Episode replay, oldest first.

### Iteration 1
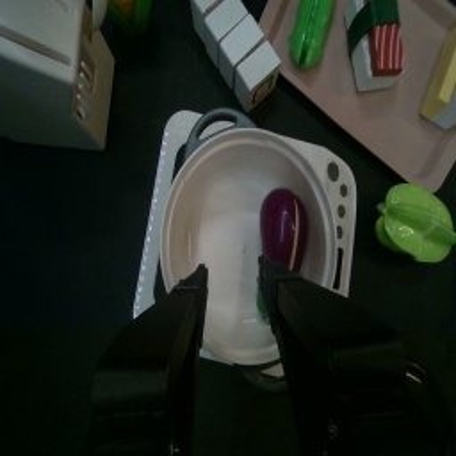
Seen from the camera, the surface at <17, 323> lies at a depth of 254 millimetres.
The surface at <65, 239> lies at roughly 260 millimetres from the camera.

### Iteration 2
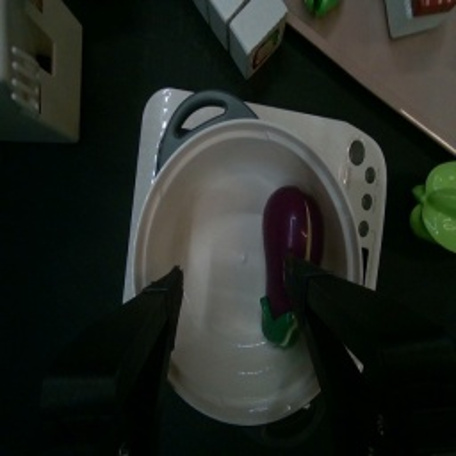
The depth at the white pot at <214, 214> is 189 millimetres.
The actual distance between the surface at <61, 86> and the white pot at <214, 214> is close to 128 millimetres.
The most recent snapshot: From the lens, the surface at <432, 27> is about 203 millimetres away.
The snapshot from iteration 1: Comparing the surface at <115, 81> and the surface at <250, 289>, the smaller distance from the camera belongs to the surface at <250, 289>.
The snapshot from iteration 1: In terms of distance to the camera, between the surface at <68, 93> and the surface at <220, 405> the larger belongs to the surface at <220, 405>.
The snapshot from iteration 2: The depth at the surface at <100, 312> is 227 millimetres.
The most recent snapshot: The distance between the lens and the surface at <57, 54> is 188 millimetres.
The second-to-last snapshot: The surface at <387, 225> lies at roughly 246 millimetres from the camera.
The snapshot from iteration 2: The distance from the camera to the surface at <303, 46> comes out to 215 millimetres.
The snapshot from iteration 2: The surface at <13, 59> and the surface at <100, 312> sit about 144 millimetres from each other.
